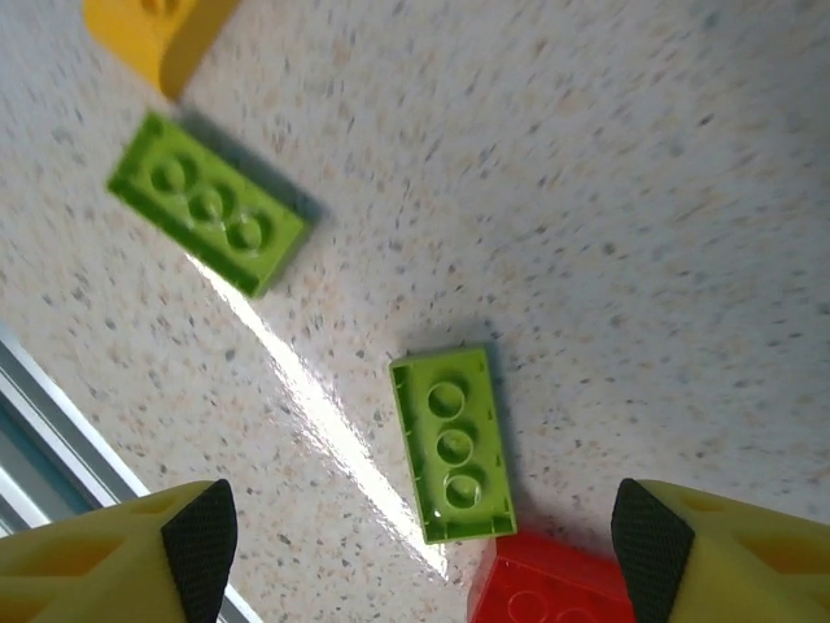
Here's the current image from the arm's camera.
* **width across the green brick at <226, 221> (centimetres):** 3
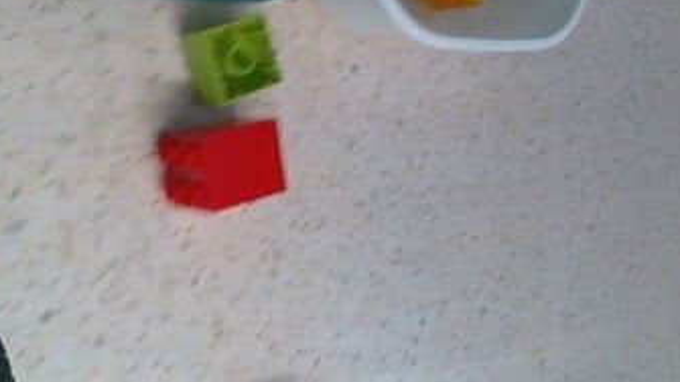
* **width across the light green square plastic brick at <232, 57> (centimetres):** 3
